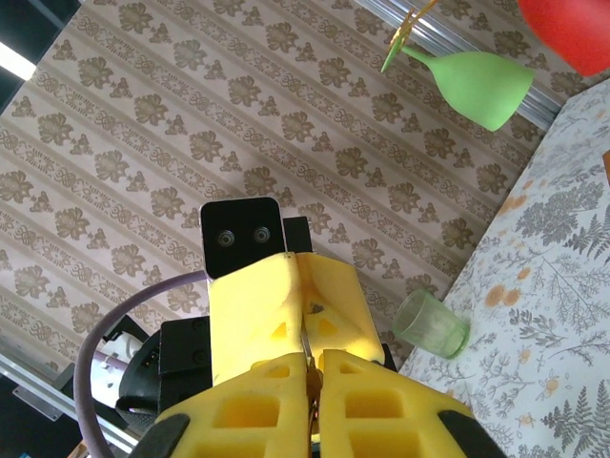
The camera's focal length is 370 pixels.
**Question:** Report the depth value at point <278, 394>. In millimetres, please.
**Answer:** I'd estimate 70 millimetres.

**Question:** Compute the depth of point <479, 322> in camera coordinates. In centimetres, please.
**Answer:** Estimated at 55.4 centimetres.

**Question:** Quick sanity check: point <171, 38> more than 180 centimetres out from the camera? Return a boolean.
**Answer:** False

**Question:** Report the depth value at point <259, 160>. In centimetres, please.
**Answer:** Approximately 78.0 centimetres.

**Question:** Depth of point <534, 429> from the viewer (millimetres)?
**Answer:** 363 millimetres.

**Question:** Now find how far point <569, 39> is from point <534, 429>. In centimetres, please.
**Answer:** My estimate is 35.5 centimetres.

